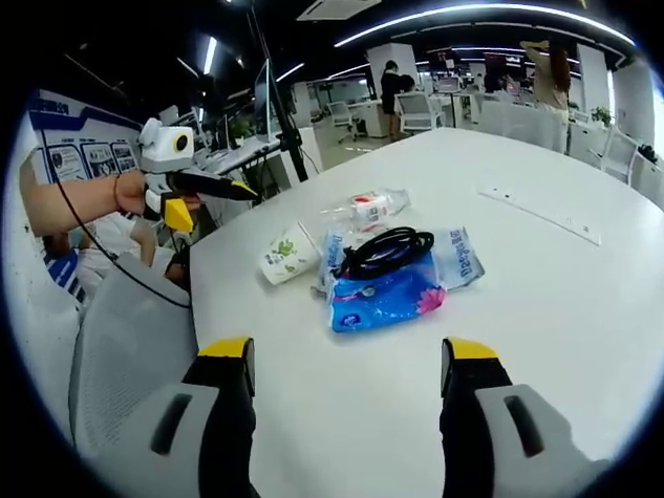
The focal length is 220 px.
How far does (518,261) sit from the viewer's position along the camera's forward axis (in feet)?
0.743

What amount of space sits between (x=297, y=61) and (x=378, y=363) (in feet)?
18.909

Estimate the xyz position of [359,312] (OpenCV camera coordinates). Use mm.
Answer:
(29, 70, 234)

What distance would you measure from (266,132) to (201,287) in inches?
16.89

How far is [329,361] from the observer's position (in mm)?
213

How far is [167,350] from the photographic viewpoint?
0.762ft

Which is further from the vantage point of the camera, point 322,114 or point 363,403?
point 322,114

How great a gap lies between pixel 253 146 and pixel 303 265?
0.483m

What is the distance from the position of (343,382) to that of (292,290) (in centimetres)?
15.4

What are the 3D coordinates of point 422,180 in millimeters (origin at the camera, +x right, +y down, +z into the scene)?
(210, -159, 471)

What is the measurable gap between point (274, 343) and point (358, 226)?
21.7cm

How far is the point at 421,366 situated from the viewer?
0.180 metres

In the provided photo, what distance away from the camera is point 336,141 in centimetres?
422.2

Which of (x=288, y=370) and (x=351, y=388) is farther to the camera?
(x=288, y=370)

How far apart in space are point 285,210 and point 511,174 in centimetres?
58.7

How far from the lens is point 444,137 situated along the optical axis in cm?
74.2

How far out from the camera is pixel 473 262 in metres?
0.226

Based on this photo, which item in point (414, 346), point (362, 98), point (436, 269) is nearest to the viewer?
point (414, 346)

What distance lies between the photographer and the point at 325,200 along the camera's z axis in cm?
50.7

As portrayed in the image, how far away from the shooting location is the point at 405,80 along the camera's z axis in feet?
7.989

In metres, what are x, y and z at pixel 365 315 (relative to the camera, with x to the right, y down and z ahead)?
(0.036, 0.072, 0.230)

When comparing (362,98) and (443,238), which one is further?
(362,98)

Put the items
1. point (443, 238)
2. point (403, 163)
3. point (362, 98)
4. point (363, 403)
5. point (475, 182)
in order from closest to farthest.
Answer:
point (363, 403)
point (443, 238)
point (475, 182)
point (403, 163)
point (362, 98)
